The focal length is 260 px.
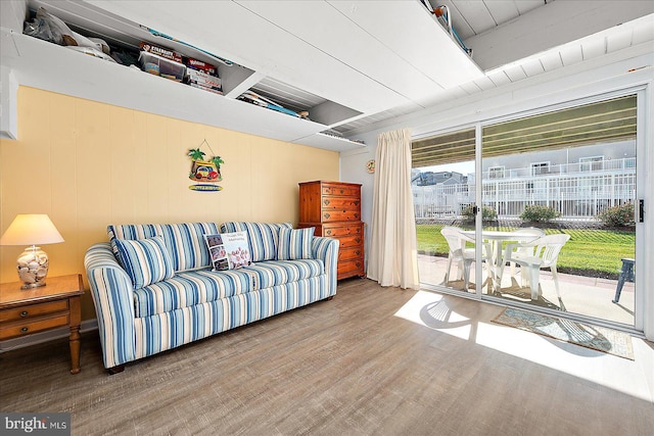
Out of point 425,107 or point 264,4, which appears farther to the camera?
point 425,107

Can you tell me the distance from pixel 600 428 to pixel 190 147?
3.89 metres

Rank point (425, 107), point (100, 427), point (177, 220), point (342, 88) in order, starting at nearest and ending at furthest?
point (100, 427), point (342, 88), point (177, 220), point (425, 107)

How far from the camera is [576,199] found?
8.59 ft

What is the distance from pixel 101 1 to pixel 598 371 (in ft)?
12.1

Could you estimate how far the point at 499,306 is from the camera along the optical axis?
300 cm

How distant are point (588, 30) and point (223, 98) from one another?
278 cm

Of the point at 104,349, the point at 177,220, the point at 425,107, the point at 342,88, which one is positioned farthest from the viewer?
the point at 425,107

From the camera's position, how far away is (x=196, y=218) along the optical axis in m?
3.15

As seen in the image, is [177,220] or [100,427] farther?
[177,220]

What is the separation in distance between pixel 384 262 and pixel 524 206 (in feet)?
5.97

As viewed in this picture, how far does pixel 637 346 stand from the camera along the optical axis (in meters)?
2.10

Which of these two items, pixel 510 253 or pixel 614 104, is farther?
pixel 510 253

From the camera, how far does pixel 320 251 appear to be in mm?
3287

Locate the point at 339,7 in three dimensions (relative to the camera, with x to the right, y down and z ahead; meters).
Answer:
(0.07, -1.15, 1.44)

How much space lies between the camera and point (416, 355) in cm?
201

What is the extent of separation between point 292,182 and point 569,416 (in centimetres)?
364

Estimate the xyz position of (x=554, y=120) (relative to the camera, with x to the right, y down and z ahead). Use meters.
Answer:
(2.36, -1.01, 2.75)

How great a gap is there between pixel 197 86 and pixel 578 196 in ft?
12.2

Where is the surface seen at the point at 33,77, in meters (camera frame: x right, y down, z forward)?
(-2.26, -1.08, 2.04)

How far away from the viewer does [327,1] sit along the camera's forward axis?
55.1 inches

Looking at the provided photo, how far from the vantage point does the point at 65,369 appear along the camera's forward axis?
1858mm

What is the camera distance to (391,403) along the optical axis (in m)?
1.52
